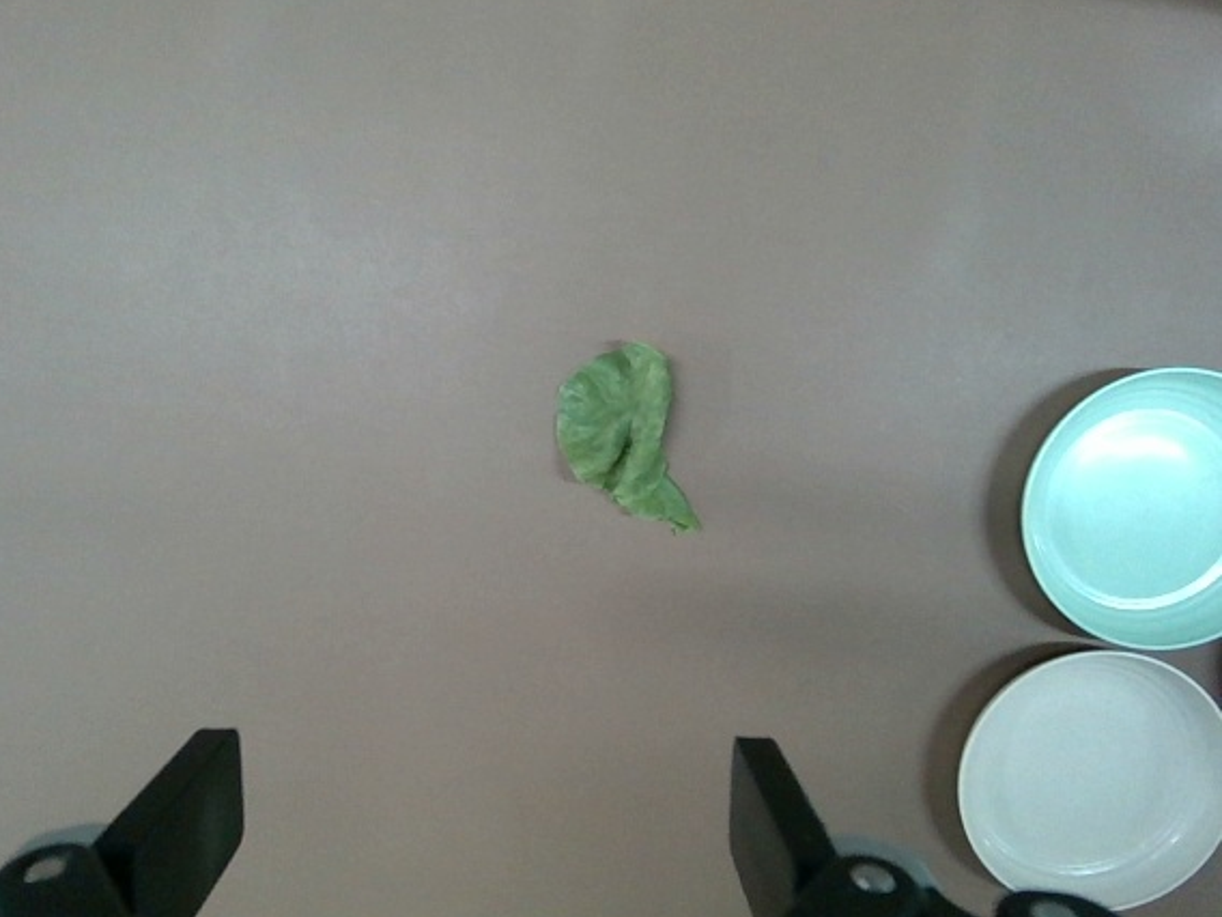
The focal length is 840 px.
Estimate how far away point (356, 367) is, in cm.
60.7
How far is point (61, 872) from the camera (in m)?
0.109
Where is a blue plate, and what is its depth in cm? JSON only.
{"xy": [1124, 485], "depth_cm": 59.3}
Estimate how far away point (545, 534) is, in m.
0.616
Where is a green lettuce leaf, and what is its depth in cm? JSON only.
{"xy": [616, 399], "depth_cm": 59.5}
